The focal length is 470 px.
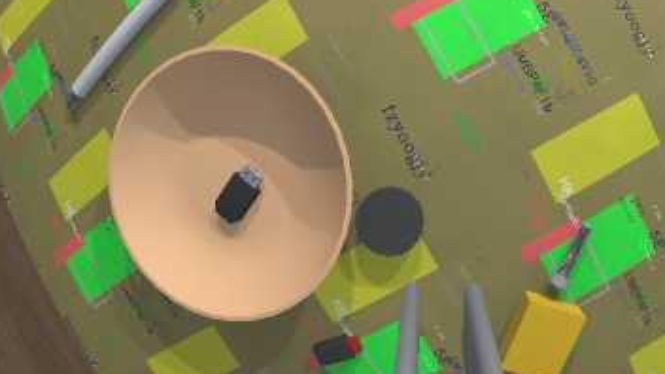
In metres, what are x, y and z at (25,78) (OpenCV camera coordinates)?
(-0.264, -0.089, 0.336)

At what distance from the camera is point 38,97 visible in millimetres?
334

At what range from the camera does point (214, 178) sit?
300mm

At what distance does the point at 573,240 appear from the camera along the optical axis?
25.3cm

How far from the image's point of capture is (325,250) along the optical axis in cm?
26.8

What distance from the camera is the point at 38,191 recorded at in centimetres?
34.5

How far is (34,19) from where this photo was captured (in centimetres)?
32.7

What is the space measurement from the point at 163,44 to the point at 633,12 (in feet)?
1.007

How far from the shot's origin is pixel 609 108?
0.243m

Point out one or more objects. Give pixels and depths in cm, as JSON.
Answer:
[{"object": "cap", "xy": [390, 221], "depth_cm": 26.9}, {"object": "bowl", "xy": [195, 161], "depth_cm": 30.2}, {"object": "marker", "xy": [123, 34], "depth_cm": 29.5}, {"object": "bolt", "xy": [569, 259], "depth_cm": 25.2}, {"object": "block", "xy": [541, 337], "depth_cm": 25.2}, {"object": "plug", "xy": [337, 350], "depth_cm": 29.2}]

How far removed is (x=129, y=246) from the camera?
29.0cm

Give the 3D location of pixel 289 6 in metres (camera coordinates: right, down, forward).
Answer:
(-0.030, -0.111, 0.278)
